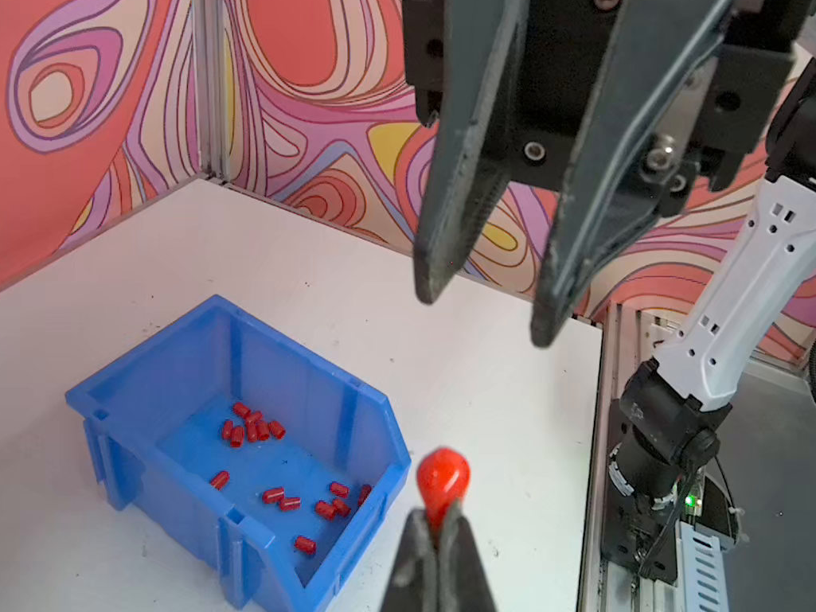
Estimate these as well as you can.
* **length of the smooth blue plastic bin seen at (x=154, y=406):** 25.6 cm
